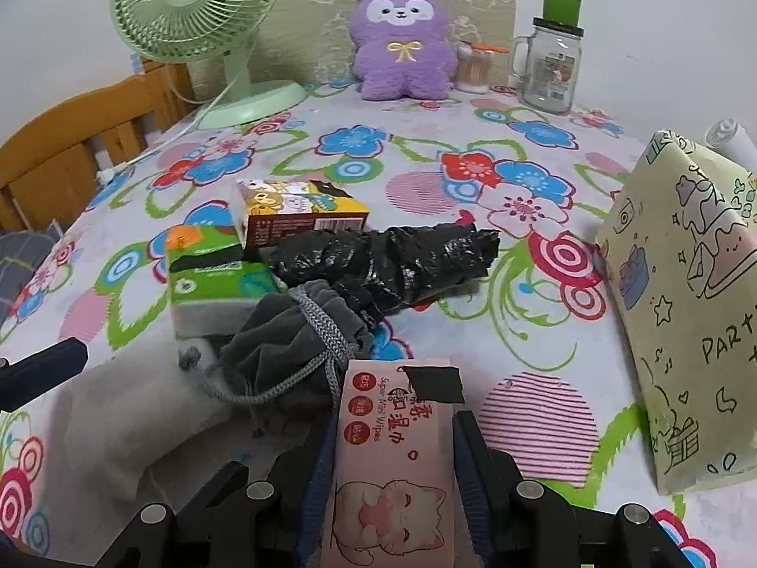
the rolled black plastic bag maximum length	10.4 cm.
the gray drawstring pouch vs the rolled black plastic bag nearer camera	The gray drawstring pouch.
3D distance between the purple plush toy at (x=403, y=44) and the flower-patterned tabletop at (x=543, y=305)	40.4 cm.
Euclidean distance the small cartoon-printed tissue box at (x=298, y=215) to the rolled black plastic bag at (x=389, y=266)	5.6 cm.
